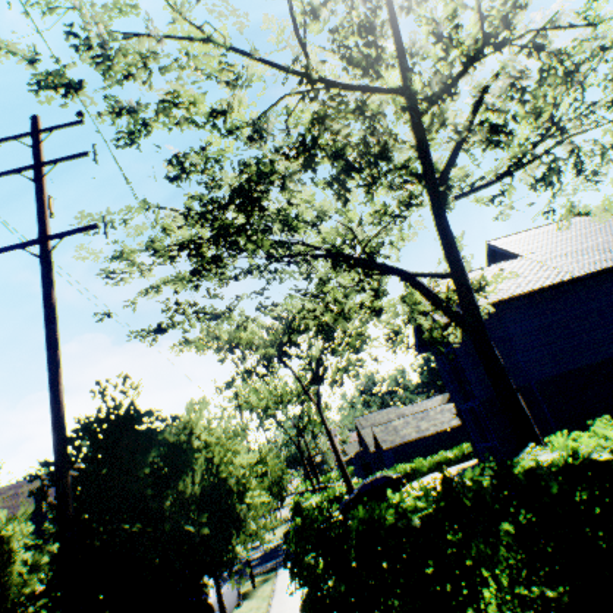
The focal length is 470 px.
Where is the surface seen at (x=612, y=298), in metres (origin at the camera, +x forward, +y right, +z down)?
(20.60, 12.96, -0.52)

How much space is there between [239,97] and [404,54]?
3481mm

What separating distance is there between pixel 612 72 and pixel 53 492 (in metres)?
68.0

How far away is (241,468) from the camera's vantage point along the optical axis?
55.7ft

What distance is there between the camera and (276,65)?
8.50 meters

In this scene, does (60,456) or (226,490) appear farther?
(226,490)

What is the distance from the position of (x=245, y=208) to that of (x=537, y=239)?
19.9 metres

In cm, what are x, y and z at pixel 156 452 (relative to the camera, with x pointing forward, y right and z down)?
(921, -286, 268)

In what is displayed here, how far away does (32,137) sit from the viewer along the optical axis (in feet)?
29.6

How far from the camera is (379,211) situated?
13.2m

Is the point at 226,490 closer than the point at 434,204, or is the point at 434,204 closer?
the point at 434,204

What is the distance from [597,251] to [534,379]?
7.69m

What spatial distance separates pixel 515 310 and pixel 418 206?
9330mm

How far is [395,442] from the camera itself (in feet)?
163

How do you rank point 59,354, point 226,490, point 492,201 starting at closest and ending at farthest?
point 59,354, point 492,201, point 226,490

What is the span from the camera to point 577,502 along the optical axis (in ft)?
29.7

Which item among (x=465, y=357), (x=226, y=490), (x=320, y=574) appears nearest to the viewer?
(x=320, y=574)

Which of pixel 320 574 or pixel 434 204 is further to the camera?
pixel 434 204

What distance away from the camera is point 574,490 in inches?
360

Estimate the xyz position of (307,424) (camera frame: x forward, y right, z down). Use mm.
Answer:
(59634, 3, 13837)

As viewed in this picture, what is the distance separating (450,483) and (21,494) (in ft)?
219

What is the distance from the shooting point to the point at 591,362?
778 inches

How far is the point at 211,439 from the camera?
1678 cm
